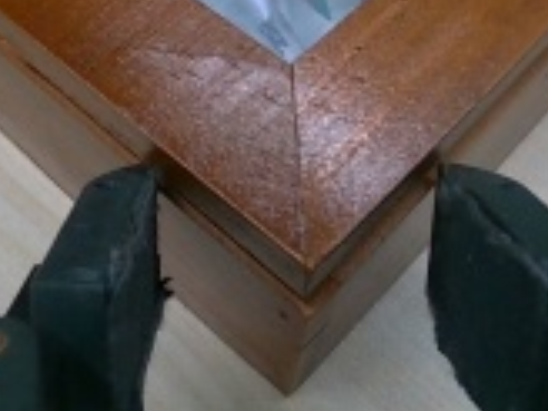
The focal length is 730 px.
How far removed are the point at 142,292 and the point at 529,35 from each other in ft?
0.182

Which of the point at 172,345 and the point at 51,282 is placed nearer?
the point at 51,282

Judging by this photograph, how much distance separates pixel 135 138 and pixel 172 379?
7.1cm

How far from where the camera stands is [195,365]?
0.144 metres

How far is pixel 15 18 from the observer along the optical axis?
0.088 m

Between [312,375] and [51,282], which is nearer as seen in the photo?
[51,282]

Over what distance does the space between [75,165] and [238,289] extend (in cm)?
4.5

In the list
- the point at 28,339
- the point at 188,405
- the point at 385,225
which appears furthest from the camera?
the point at 188,405

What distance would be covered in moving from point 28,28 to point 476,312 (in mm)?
64

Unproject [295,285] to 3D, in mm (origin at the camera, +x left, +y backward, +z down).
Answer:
(-2, -81, 9)

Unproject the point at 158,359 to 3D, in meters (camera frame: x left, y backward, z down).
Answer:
(0.023, -0.144, 0.030)

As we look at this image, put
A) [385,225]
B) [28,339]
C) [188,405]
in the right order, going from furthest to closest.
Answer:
[188,405] > [385,225] > [28,339]

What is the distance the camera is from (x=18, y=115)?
13.3cm

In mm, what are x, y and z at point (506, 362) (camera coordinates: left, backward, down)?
(-25, -81, 17)

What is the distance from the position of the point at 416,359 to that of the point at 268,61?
0.082m

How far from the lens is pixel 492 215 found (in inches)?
3.27

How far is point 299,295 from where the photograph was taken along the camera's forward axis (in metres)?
0.082

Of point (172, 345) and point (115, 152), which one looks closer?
point (115, 152)

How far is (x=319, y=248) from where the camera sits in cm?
7.6

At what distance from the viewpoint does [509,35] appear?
0.089m

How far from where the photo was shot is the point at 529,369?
0.249 feet

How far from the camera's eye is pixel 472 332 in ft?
0.287
